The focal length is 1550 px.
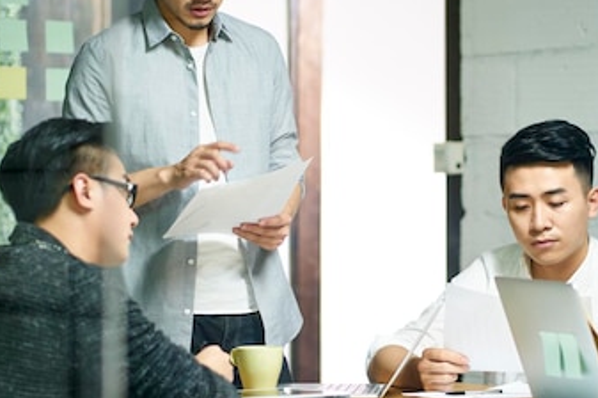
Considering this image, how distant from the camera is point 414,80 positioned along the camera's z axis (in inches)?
154

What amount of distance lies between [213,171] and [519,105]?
1.17 metres

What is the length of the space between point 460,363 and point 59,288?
0.74m

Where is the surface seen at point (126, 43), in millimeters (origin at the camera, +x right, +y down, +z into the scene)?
(-286, -258, 2571)

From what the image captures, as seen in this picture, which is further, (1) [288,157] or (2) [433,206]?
(2) [433,206]

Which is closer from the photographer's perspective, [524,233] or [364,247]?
[524,233]

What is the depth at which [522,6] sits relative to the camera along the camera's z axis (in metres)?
3.59

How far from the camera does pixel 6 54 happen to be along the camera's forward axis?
2384 mm

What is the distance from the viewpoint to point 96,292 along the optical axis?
2.22 metres

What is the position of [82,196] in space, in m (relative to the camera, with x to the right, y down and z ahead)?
(-0.32, 0.00, 2.30)

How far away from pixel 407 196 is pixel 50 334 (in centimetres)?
186

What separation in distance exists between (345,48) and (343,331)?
73cm

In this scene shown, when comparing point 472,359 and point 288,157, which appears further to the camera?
point 288,157

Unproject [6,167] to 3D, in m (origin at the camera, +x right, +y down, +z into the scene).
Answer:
(-0.45, -0.05, 2.36)

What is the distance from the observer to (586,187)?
2975 mm

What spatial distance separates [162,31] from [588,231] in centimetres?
97

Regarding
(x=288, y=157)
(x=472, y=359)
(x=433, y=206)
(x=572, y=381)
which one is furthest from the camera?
(x=433, y=206)

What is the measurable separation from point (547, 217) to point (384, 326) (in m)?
1.21

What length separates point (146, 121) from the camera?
9.28 feet

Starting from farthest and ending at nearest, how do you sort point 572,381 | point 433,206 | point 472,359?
point 433,206
point 472,359
point 572,381

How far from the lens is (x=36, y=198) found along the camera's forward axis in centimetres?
229

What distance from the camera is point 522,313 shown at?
226 centimetres

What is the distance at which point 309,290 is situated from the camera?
3.93 meters
